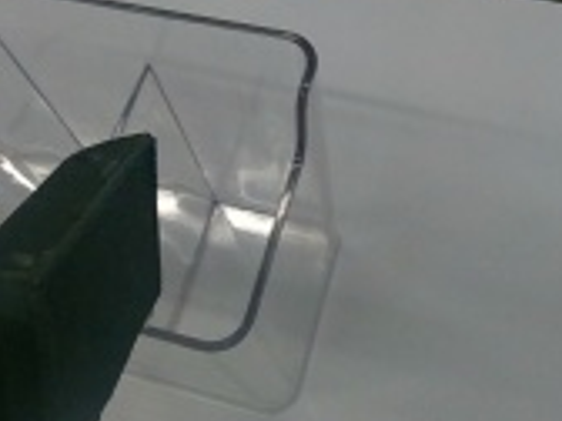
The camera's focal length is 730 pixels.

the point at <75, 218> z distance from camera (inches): 3.3
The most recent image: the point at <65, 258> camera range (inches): 3.0
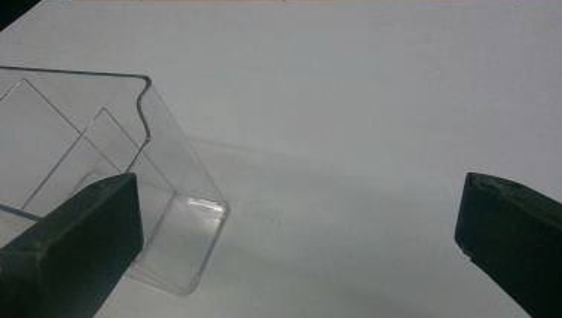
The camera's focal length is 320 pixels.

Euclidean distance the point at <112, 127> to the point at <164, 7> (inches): 10.7
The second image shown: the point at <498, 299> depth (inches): 5.8
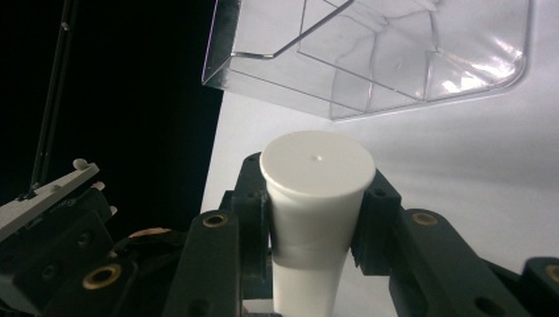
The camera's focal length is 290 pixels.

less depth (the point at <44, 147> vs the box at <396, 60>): box at <396, 60>
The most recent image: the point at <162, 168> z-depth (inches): 40.7
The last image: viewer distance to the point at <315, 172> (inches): 2.9
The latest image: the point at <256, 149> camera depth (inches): 13.6
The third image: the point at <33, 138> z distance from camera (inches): 35.8
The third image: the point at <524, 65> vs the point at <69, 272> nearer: point at <524, 65>
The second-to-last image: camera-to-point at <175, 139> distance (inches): 5.6
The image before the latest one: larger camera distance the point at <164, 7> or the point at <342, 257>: point at <164, 7>
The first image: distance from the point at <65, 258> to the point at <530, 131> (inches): 7.7
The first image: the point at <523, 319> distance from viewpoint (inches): 8.5
